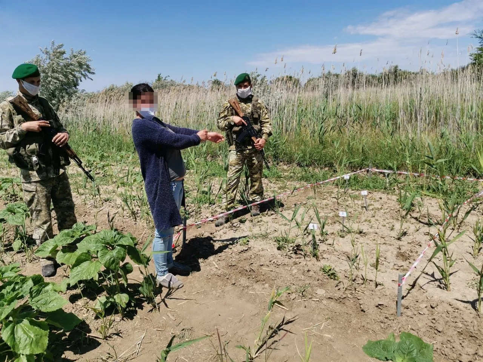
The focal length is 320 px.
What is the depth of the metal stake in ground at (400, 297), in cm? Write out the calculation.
Endpoints: (401, 273), (398, 316)
Physical span ≈ 30.6 cm
Span in the image = √((401 - 398)² + (316 - 273)²) = 43 px
Depth = focal length · physical span / span in the image = 320 · 30.6 / 43 = 227.7 cm
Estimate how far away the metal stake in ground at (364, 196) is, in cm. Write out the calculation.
Endpoints: (366, 190), (366, 211)
Physical span ≈ 24.7 cm
Span in the image = 211 - 190 = 21 px
Depth = focal length · physical span / span in the image = 320 · 24.7 / 21 = 376.4 cm
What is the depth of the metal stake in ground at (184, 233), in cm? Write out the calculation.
Endpoints: (185, 216), (183, 247)
Physical span ≈ 33.4 cm
Span in the image = √((185 - 183)² + (247 - 216)²) = 31 px
Depth = focal length · physical span / span in the image = 320 · 33.4 / 31 = 344.8 cm
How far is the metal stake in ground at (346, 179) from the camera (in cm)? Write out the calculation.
Endpoints: (347, 174), (344, 193)
Physical span ≈ 27.1 cm
Span in the image = √((347 - 344)² + (193 - 174)²) = 19 px
Depth = focal length · physical span / span in the image = 320 · 27.1 / 19 = 456.4 cm
